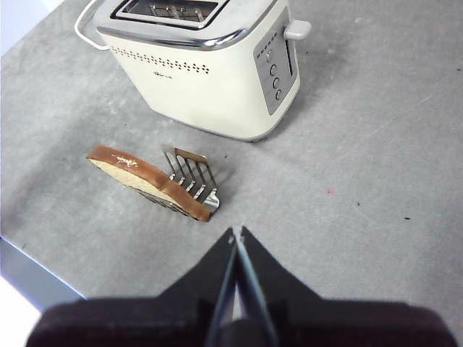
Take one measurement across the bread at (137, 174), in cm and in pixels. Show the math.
Real size ≈ 16.1 cm
Edge pixels: (91, 150), (210, 212)
Size in pixels = √((210 − 91)² + (212 − 150)²) = 134 px
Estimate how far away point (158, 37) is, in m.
0.368
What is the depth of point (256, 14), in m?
0.342
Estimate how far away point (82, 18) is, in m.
0.840
